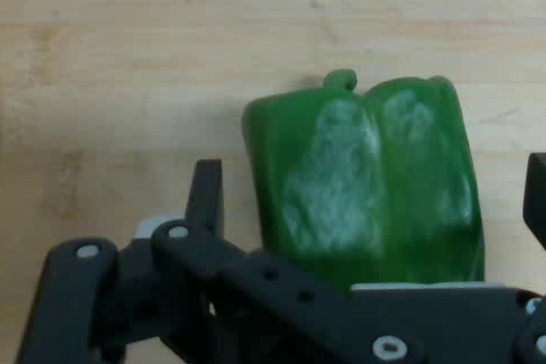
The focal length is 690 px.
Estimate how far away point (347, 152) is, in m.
0.18
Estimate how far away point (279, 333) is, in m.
0.11
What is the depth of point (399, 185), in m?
0.18
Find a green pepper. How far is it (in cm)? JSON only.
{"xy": [369, 180], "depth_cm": 18.2}
